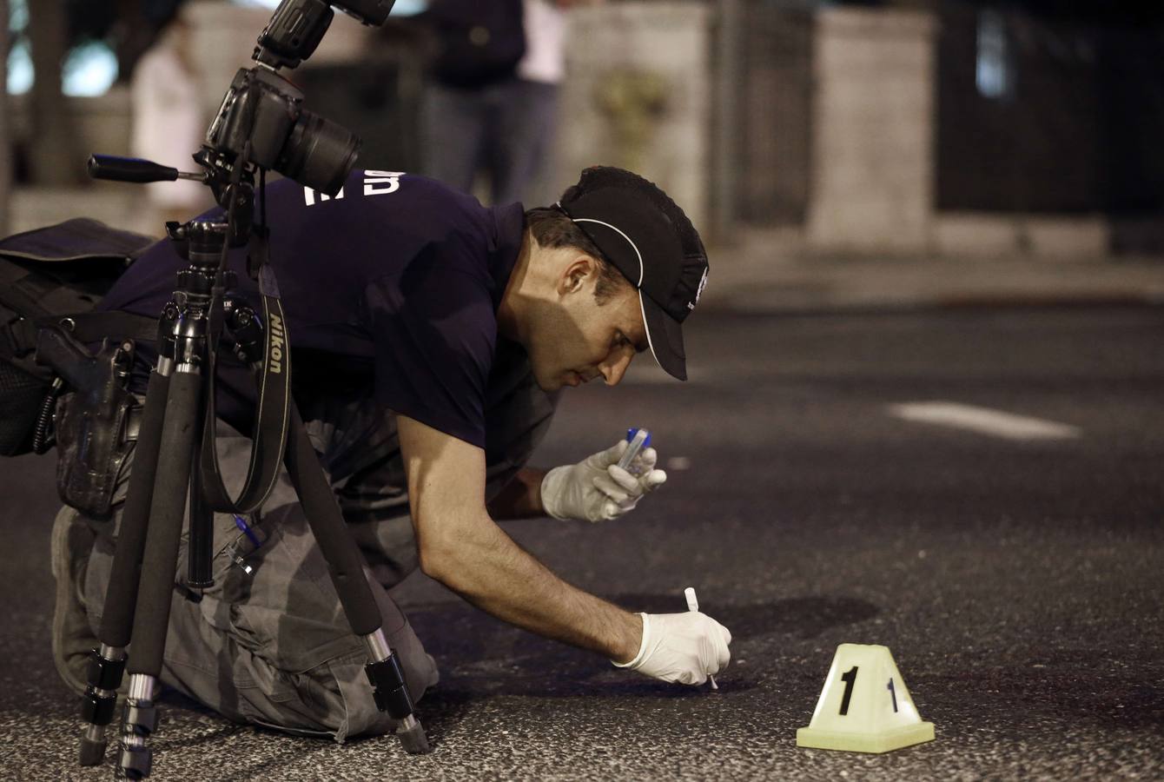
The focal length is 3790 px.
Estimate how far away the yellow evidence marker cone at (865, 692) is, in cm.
632.4
